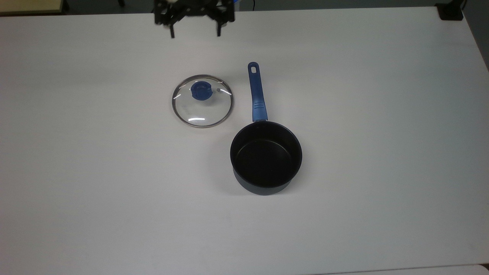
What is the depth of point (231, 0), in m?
0.61
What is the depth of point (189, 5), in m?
0.58
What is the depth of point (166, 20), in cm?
64.4
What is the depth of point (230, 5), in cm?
62.5
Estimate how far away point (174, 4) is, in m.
0.60
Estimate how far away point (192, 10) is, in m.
0.62
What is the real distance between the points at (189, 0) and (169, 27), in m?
0.11
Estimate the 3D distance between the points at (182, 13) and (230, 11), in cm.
9.0
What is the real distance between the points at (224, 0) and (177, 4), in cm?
8.5
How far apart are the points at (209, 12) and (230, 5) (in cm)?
4.1
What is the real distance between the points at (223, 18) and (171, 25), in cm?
10.0
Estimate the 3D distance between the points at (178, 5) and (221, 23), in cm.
9.4
